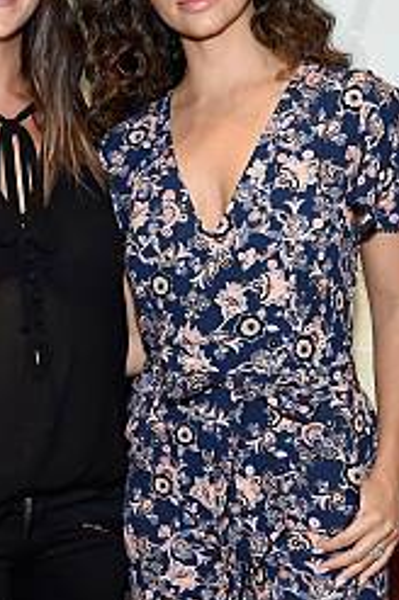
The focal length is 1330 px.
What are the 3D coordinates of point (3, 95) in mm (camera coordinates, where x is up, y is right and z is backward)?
(273, -265, -1830)

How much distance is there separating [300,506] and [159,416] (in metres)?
0.23

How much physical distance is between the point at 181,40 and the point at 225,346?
1.60ft

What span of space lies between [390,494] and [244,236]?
0.40m

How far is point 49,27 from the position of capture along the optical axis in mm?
1849

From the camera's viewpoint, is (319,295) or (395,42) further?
(395,42)

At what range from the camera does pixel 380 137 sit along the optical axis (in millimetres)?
1734

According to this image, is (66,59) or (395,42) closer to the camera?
(66,59)

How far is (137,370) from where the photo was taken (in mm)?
1904

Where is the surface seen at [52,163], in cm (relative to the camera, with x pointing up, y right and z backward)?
(18, -20, -179)

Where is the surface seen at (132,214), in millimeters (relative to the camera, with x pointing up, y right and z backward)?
(111, -89, -1782)

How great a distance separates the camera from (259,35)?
1.84 metres

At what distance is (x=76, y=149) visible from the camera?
1.82 metres

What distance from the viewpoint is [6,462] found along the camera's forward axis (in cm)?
174

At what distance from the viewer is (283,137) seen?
5.65 ft

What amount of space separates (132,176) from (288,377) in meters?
0.34

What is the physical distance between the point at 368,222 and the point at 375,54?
43.7 inches

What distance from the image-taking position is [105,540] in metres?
1.84

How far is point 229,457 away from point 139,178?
0.39 meters

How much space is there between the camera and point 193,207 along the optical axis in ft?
5.72

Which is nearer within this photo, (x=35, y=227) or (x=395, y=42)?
(x=35, y=227)
